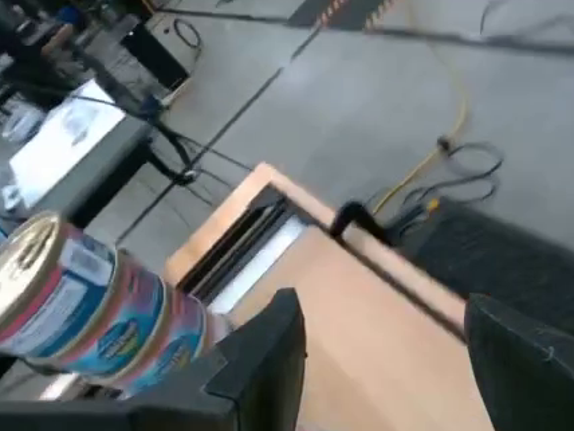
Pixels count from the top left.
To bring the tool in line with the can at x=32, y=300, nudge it left.
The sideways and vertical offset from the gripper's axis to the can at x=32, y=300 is 178 mm to the left and 56 mm down.
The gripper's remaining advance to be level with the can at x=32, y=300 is 107 mm.
